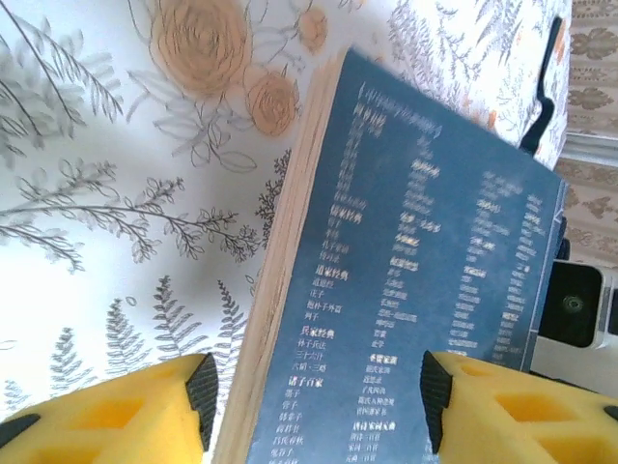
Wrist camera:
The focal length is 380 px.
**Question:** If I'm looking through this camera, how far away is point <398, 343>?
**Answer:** 117 millimeters.

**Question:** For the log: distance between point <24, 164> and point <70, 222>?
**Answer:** Estimated: 22 millimeters.

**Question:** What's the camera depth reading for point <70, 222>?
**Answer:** Depth: 120 millimeters.

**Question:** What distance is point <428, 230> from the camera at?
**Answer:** Its depth is about 120 millimeters.

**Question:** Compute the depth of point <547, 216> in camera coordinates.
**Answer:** 154 millimeters, roughly.

